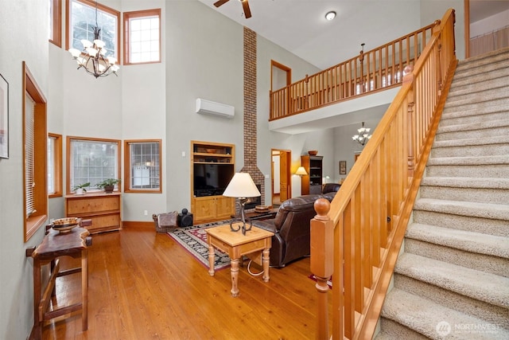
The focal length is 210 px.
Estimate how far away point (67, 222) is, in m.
2.117
